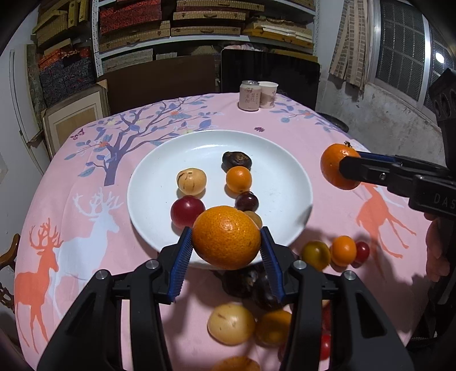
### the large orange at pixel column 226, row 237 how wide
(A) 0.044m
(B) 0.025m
A

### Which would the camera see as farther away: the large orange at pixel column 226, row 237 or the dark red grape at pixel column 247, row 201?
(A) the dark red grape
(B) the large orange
A

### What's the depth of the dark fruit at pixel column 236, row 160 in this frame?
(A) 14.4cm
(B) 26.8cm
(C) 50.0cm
B

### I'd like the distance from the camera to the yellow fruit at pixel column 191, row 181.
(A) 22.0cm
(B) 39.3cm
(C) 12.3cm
A

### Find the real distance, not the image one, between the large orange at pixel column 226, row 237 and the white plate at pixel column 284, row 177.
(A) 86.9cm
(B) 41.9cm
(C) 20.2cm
C

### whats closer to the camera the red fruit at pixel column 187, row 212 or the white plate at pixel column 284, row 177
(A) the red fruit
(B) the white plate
A

